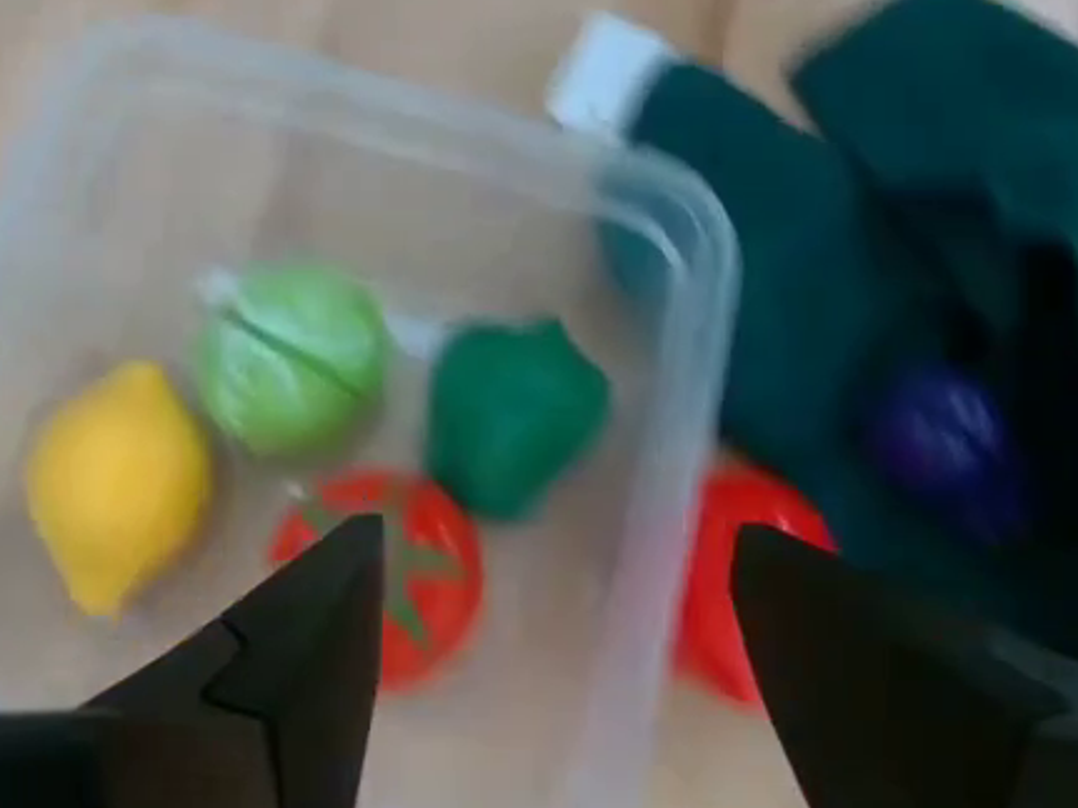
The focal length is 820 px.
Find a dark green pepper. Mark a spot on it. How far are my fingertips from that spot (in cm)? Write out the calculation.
Where the fingertips would meet: pixel (557, 553), depth ≈ 10.9 cm
Dark green pepper: pixel (513, 416), depth ≈ 20.5 cm
Ahead = object depth − fingertip depth = 20.5 − 10.9 = 9.6 cm
Right of the fingertips ≈ -0.2 cm
Down from the fingertips ≈ -1.8 cm
Distance = √(ahead² + right² + down²) = √(9.6² + (-0.2)² + (-1.8)²) = 9.8 cm
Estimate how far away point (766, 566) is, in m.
0.098
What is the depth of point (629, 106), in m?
0.277
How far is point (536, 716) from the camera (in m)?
0.230
